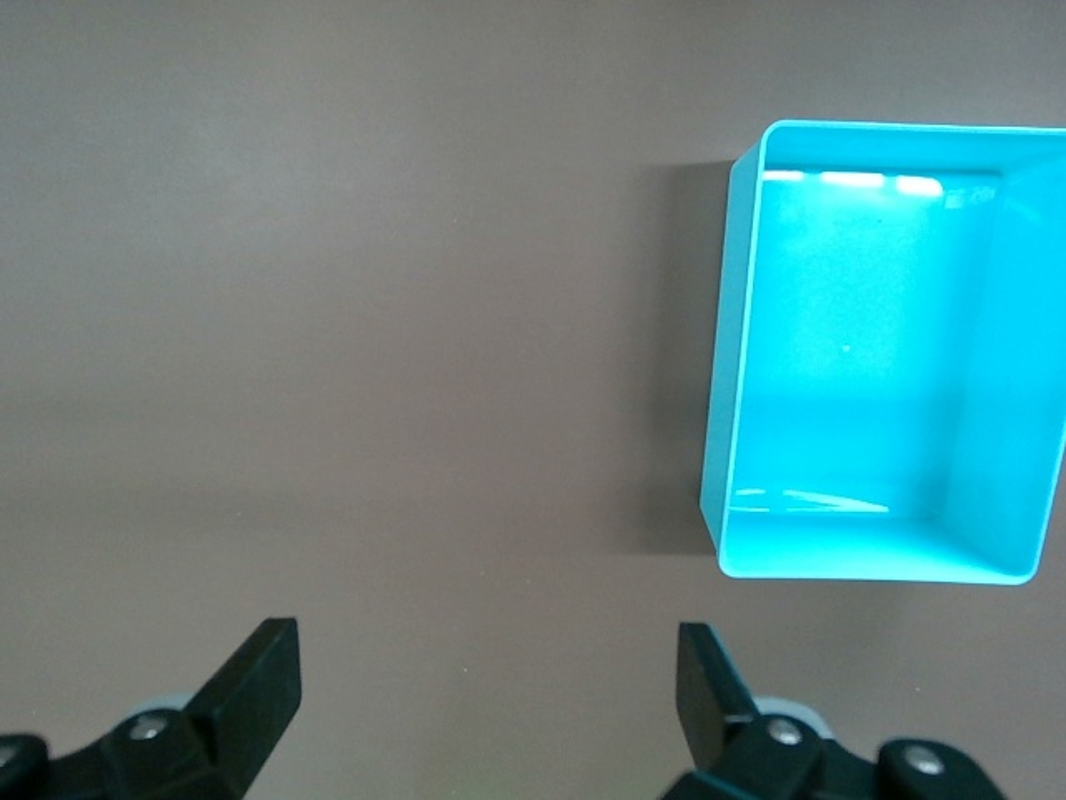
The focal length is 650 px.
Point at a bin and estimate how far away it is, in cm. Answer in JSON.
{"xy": [983, 565], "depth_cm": 49.4}
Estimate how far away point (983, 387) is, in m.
0.53
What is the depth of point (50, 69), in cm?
50.0
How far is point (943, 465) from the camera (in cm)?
56.4
